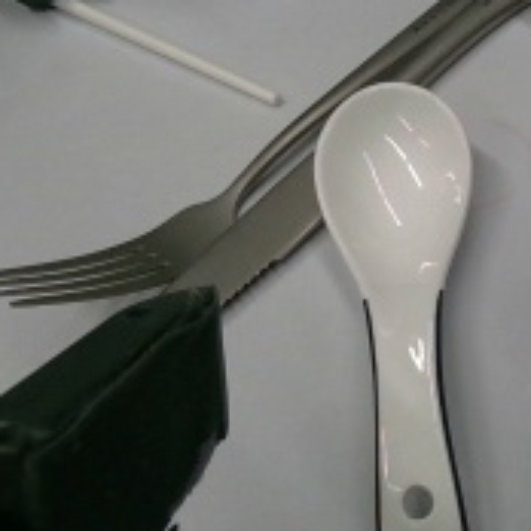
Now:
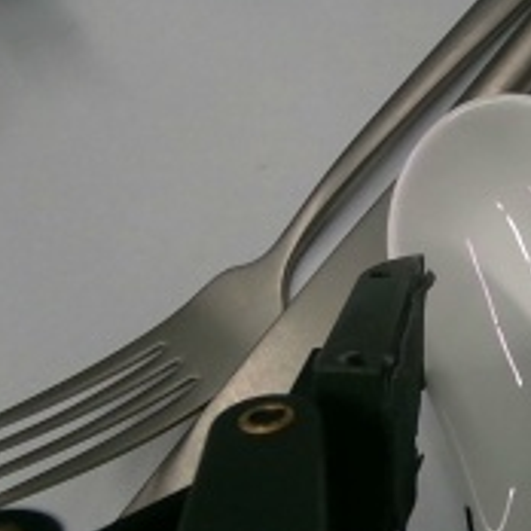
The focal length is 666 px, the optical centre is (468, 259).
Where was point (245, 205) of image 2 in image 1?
[204, 170]
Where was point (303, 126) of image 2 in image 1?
[249, 124]
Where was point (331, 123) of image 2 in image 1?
[269, 122]
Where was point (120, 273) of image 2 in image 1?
[101, 213]
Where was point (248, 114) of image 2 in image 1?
[207, 118]
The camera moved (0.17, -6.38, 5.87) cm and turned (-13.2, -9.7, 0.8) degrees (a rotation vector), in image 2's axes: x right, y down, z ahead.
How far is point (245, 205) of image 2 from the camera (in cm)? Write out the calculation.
Match in image 1: (204, 170)
Lens distortion: small
Corrected for the turn = (204, 170) rotated by (13.2, 9.7, -0.8) degrees = (314, 18)
Disparity in y = 18 - 205 = -187 px
Pixels from centre = 18 - 259 = -241 px
Depth = (focal length * move down - pixels from centre * move ahead) / disparity = (666 * (-6.38) - (-241) * 5.87) / (-187) = (-4249.08 - (-1414.67)) / (-187) = -2834.41 / (-187) = 15.2 cm
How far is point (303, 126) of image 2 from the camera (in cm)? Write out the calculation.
Match in image 1: (249, 124)
Lens distortion: small
Corrected for the turn = (249, 124) rotated by (13.2, 9.7, -0.8) degrees = (354, -35)
Disparity in y = -35 - 126 = -161 px
Pixels from centre = -35 - 259 = -294 px
Depth = (focal length * move down - pixels from centre * move ahead) / disparity = (666 * (-6.38) - (-294) * 5.87) / (-161) = (-4249.08 - (-1725.78)) / (-161) = -2523.3 / (-161) = 15.7 cm
